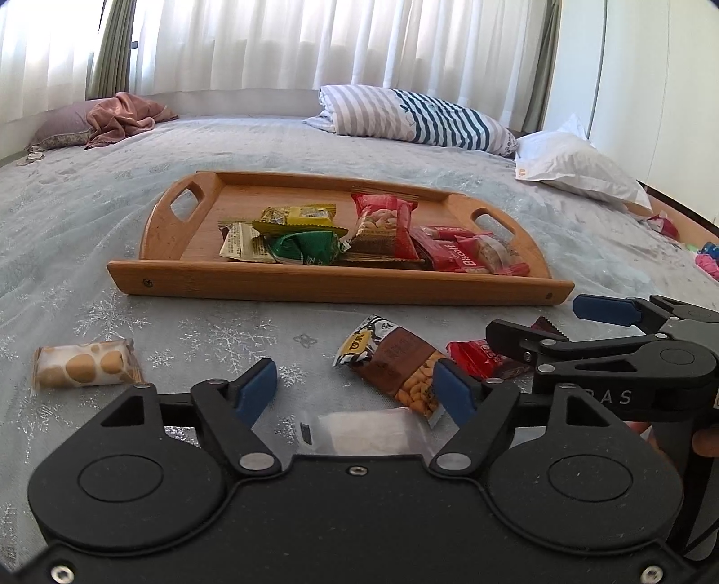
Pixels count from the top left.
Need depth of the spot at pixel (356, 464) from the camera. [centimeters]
6.0 cm
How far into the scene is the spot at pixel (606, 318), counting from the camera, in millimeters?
191 mm
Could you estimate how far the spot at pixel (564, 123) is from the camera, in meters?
1.322 m
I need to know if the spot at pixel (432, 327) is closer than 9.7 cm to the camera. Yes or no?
no
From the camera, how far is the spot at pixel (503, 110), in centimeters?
162.7 cm
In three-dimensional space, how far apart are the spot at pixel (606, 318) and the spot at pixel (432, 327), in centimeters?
13.1 cm
